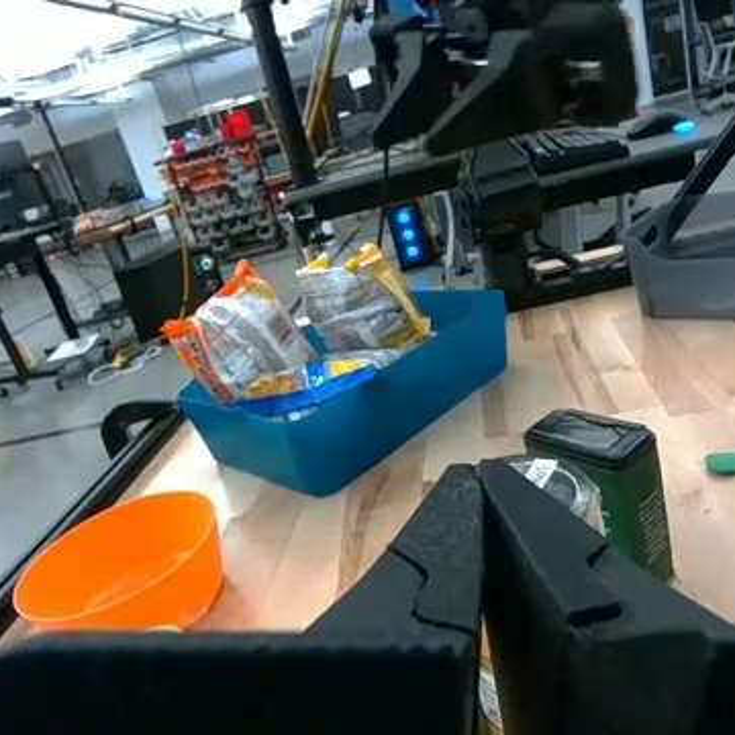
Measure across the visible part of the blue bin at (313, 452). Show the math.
True span ≈ 26.9 cm
Edge pixels: (215, 456), (505, 340)
Span in the image = √((505 − 215)² + (456 − 340)²) = 312 px
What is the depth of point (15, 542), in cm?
247.1
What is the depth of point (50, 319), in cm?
496.4
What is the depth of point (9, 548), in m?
2.434
